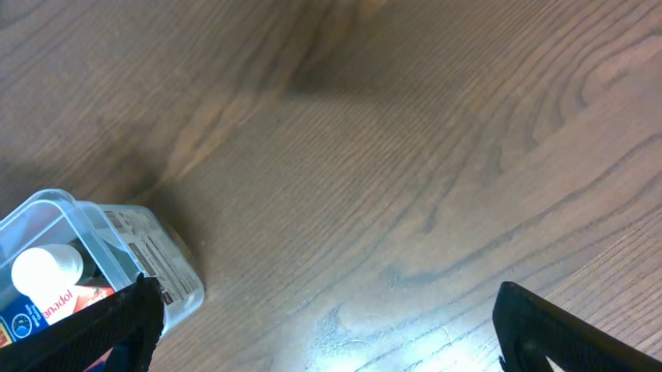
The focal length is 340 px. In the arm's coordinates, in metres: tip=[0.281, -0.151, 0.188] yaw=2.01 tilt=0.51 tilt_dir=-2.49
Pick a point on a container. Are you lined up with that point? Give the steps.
Container: at (120, 233)
Going straight down, the gripper lands at: (356, 241)
Error right in the image ≈ -0.168 m
Error up in the image ≈ 0.009 m
Image right, in the arm's axes = (cos(yaw), sin(yaw)) = (cos(2.01), sin(2.01)) = (-0.425, 0.905)
Image up, in the arm's axes = (-sin(yaw), cos(yaw)) = (-0.905, -0.425)
Move = error right × image right + error up × image up = -0.168 × (-0.425, 0.905) + 0.009 × (-0.905, -0.425) = (0.063, -0.156) m
Target = tip + move = (0.281, -0.151) + (0.063, -0.156) = (0.344, -0.307) m
Length of the move = √(0.063² + (-0.156)²) = 0.168 m
Lined up (within 0.02 m)? 0.168 ≥ 0.02, so no
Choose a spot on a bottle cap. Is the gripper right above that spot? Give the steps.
Bottle cap: at (47, 268)
Going straight down, the gripper lands at: (356, 241)
Error right in the image ≈ -0.179 m
Error up in the image ≈ -0.009 m
Image right, in the arm's axes = (cos(yaw), sin(yaw)) = (cos(2.01), sin(2.01)) = (-0.425, 0.905)
Image up, in the arm's axes = (-sin(yaw), cos(yaw)) = (-0.905, -0.425)
Move = error right × image right + error up × image up = -0.179 × (-0.425, 0.905) + (-0.009) × (-0.905, -0.425) = (0.084, -0.158) m
Target = tip + move = (0.281, -0.151) + (0.084, -0.158) = (0.365, -0.309) m
Length of the move = √(0.084² + (-0.158)²) = 0.179 m
Lined up (within 0.02 m)? 0.179 ≥ 0.02, so no
